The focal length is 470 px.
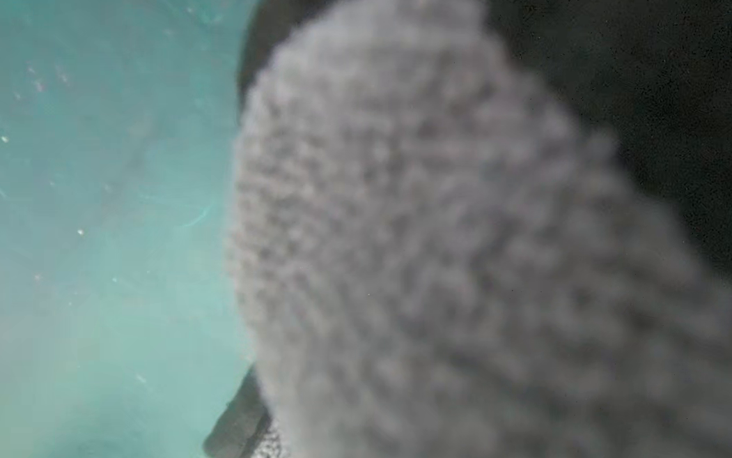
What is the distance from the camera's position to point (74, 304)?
17.9 centimetres

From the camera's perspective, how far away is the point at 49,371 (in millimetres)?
214

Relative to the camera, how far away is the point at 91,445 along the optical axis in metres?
0.246

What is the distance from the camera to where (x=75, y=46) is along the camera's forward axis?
0.118 metres

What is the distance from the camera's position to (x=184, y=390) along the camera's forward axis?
18.9 centimetres

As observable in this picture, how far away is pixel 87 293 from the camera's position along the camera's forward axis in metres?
0.173

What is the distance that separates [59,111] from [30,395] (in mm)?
151

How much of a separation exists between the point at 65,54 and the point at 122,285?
69 mm

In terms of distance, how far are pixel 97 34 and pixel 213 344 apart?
3.59 inches

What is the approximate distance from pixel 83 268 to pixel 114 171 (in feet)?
0.147

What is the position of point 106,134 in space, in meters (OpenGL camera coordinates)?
(-0.062, 0.022, -0.129)

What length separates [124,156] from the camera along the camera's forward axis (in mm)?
132

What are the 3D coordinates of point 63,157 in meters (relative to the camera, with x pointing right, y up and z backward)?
(-0.077, 0.018, -0.140)

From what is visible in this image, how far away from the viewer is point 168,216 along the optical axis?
5.48 inches

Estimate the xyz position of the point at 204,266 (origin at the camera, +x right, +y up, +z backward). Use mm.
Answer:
(-44, -10, -145)

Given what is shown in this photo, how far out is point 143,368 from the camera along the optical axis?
190mm
